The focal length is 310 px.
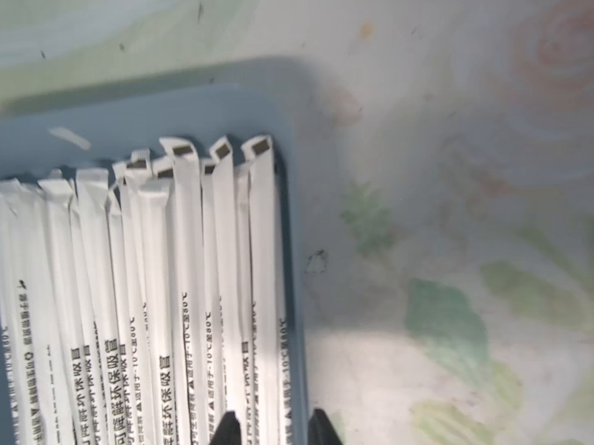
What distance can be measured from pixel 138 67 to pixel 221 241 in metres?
0.104

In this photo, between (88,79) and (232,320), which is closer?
(232,320)

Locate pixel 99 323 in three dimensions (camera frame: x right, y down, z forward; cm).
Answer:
(-10.5, 5.0, 14.8)

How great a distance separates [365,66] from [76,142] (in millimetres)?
145

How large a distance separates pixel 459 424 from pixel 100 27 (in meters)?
0.269

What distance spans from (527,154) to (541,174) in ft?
0.033

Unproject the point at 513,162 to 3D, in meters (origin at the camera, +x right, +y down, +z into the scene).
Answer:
(0.096, -0.024, 0.151)

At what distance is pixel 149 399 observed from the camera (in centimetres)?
14.5

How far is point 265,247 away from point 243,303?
0.094 feet

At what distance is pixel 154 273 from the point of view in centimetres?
14.8

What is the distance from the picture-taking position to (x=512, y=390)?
0.477 feet

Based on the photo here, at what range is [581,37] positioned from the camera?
15.2 centimetres

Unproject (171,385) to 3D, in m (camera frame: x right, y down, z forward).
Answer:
(-0.064, 0.077, 0.143)

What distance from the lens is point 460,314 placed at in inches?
5.86

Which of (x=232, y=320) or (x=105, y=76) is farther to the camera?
(x=105, y=76)

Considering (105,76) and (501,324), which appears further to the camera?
(105,76)

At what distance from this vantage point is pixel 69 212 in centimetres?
15.3

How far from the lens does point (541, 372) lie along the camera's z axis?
0.145 metres

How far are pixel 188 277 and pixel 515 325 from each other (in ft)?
0.504

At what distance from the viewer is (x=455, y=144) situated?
0.153 metres

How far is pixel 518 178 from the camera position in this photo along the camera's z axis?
0.493 ft
